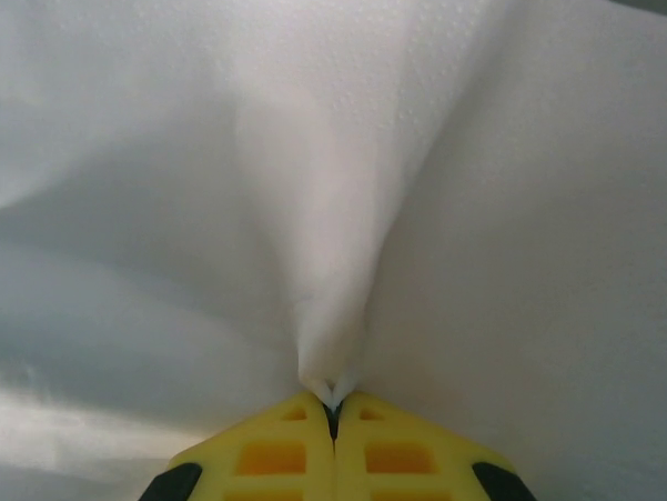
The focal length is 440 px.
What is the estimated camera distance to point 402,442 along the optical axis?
7.0cm

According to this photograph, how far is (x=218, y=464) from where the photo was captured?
63 millimetres

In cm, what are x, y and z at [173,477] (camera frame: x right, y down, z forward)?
(-2.2, 3.2, 6.0)

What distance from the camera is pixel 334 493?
5.6cm

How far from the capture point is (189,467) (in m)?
0.062

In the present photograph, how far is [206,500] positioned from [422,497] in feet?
0.093

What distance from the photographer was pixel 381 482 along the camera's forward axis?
0.058 metres

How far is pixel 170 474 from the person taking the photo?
60 mm

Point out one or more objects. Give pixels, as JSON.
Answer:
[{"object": "white napkin", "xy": [305, 206]}]

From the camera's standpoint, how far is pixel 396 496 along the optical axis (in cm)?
5.7

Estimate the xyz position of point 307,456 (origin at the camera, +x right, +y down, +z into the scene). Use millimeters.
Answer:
(-4, 31, 66)

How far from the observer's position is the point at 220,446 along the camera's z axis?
0.068m

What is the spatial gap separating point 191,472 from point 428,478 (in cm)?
3.3
